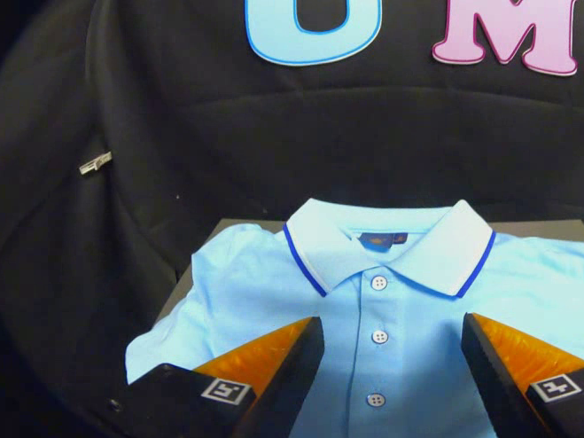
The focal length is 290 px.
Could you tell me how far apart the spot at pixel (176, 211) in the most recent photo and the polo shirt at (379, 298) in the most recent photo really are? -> That's roughly 923 millimeters.
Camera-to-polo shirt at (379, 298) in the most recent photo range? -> The depth is 165 millimeters.
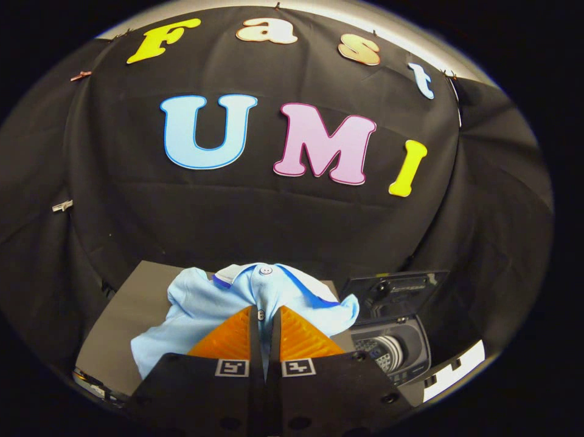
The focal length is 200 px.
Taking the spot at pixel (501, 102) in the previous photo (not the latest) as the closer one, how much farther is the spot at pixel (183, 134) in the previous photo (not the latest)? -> Around 281 millimeters, I think.
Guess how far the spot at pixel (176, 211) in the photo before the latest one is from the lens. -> 959 millimeters.
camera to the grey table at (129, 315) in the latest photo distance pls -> Looks like 198 millimeters.
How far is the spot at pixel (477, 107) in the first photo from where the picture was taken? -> Somewhere near 495 millimeters.
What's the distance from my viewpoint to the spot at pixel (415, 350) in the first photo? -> That's 134 millimeters.
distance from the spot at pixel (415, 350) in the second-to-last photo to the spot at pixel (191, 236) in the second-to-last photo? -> Close to 996 millimeters.
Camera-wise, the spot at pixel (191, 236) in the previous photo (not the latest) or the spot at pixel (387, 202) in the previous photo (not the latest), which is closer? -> Pretty sure it's the spot at pixel (387, 202) in the previous photo (not the latest).
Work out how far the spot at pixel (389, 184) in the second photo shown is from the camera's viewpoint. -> 769 millimeters from the camera.
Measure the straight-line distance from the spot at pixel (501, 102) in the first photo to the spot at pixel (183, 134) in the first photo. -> It's about 814 millimeters.
